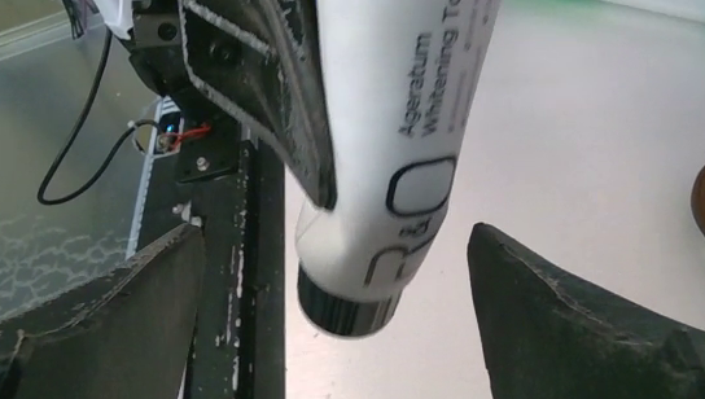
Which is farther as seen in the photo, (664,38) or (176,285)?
(664,38)

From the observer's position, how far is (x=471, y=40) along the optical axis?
9.2 centimetres

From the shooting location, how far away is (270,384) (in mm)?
446

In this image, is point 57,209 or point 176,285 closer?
point 176,285

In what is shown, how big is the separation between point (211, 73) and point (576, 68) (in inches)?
17.53

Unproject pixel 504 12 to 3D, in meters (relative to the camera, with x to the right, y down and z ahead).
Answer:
(0.161, -0.199, 0.585)

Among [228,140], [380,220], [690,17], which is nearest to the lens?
[380,220]

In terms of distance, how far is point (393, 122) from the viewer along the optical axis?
99 mm

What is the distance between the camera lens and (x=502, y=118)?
0.512 m

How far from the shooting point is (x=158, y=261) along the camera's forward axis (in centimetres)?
11.0

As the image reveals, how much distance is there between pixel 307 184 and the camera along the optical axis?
123 millimetres

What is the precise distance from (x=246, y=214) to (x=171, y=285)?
428 mm

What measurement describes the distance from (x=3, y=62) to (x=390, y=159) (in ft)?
3.125

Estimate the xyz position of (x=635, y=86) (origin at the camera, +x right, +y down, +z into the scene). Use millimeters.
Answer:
(248, -100, 487)

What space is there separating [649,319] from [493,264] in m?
0.040

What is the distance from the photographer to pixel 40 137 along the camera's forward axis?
708 mm

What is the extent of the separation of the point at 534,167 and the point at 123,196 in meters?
0.423

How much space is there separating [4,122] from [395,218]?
0.816 m

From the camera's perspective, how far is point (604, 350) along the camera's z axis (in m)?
0.075

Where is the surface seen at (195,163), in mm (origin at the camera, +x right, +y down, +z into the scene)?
(-167, -38, 588)

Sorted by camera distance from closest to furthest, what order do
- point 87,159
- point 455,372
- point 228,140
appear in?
point 455,372 → point 228,140 → point 87,159

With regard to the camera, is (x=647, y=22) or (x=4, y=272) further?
(x=4, y=272)

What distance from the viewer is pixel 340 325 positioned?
5.32 inches
